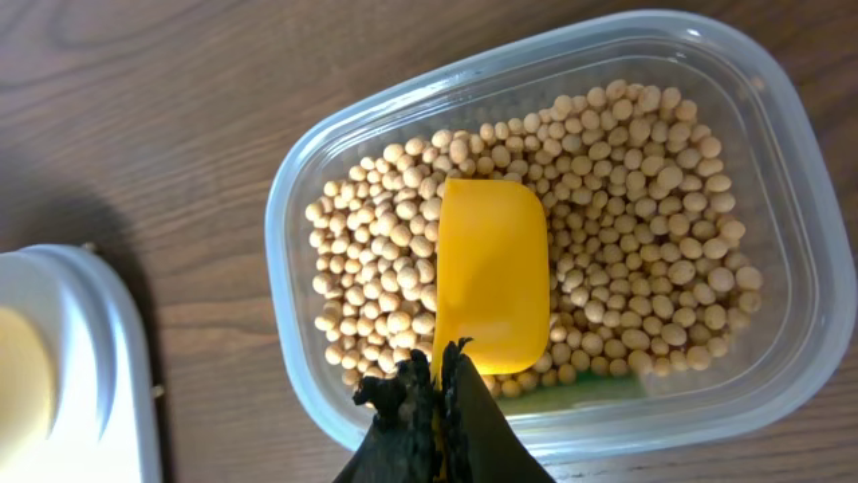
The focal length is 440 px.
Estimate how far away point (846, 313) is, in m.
0.100
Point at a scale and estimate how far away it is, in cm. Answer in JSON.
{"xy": [63, 289], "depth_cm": 24.0}
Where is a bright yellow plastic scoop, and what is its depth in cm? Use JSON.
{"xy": [492, 239], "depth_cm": 13.1}
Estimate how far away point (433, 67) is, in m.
0.214
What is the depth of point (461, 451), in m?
0.061
